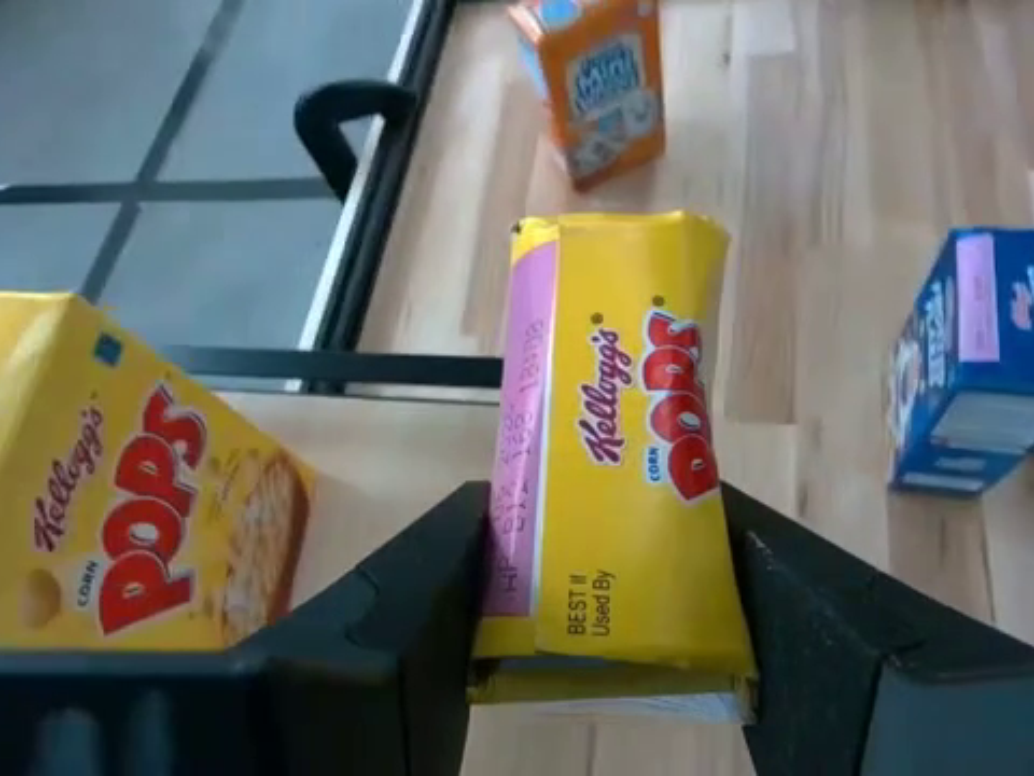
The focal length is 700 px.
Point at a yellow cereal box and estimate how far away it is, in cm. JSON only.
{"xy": [612, 617], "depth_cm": 7.9}
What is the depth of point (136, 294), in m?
1.78
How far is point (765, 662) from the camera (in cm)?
8.0
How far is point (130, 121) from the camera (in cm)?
212.8
